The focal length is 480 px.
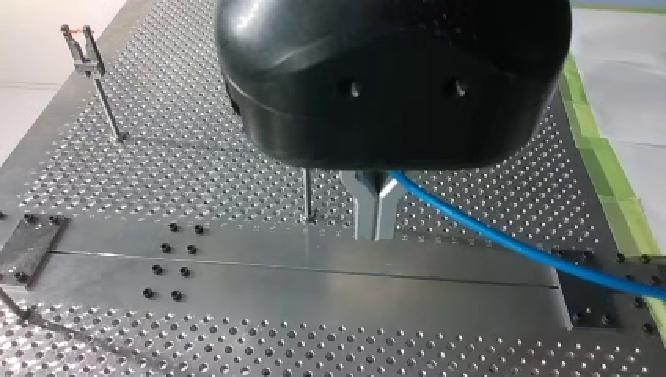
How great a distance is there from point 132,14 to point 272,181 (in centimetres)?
52.9

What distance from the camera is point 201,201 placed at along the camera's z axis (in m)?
0.605

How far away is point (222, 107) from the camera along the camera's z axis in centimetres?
73.6

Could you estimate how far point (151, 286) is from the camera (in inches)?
20.48

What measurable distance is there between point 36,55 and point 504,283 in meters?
1.940

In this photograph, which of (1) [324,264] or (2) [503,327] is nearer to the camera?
(2) [503,327]

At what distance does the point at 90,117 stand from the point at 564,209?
67.8 cm

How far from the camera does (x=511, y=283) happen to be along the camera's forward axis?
0.537 metres

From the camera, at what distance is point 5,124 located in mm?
1777

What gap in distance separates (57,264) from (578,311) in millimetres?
571

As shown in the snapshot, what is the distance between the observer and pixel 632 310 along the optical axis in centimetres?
51.8

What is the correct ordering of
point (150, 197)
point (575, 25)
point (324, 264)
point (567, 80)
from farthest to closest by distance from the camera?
point (575, 25) → point (567, 80) → point (150, 197) → point (324, 264)

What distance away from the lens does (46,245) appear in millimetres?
548

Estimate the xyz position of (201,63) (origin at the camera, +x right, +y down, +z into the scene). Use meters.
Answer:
(-0.229, -0.230, 0.813)

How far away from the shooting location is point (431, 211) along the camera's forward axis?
606mm

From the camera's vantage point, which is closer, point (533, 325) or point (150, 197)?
point (533, 325)

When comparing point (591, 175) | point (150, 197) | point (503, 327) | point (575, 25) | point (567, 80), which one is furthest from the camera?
point (575, 25)

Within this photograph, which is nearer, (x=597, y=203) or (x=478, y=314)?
(x=478, y=314)

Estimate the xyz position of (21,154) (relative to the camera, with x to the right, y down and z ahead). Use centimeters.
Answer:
(-42.9, -6.0, 65.1)

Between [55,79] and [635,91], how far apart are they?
1.962 m

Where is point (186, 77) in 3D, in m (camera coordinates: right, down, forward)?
(-0.247, -0.198, 0.784)

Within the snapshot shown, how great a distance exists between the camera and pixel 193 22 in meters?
0.904

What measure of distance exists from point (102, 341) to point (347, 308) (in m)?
0.247
